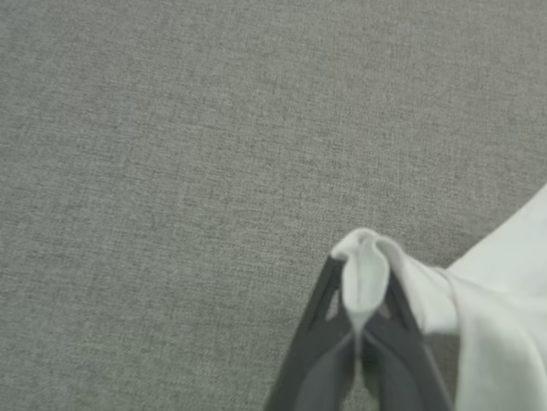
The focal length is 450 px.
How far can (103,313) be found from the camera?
0.510 feet

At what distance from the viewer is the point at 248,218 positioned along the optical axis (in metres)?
0.171

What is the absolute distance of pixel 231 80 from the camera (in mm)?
202

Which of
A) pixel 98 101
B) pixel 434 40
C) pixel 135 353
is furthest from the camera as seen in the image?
pixel 434 40

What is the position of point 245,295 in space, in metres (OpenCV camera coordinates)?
(-0.009, 0.031, 0.158)

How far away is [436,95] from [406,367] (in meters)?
0.163

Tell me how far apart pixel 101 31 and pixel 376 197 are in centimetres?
14.4

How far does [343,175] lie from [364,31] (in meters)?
0.086

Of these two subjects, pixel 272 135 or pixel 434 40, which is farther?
pixel 434 40

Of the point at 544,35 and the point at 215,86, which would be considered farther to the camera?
the point at 544,35

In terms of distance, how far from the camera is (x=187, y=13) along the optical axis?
0.731ft

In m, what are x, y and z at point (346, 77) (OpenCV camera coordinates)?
(0.034, -0.059, 0.206)

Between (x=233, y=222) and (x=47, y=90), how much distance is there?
0.097 metres

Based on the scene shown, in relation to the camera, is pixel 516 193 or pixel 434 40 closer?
pixel 516 193

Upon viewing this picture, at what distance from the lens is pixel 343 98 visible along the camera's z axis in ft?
0.654

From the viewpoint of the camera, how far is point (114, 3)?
22.5 cm

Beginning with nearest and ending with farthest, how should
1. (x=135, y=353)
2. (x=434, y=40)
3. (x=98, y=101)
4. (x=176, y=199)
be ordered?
(x=135, y=353) → (x=176, y=199) → (x=98, y=101) → (x=434, y=40)

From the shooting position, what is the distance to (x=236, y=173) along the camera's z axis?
0.180m

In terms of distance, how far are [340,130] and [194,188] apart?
0.065m

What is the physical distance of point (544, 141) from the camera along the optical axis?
19.0cm

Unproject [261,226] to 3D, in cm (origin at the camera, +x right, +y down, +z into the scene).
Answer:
(-0.4, 0.8, 16.9)

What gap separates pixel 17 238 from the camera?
167 mm

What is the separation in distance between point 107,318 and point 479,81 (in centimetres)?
18.8
